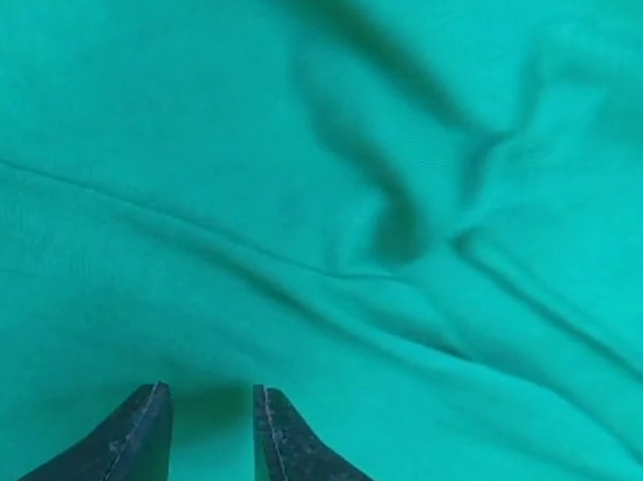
- Lateral offset, tool tip to the green cloth at 433,164? A rough figure will do.
- Close to 52 mm right.
- how far is the green cloth at 433,164 in front of gripper along the direction its pointing
A rough figure will do.
- 49 mm.
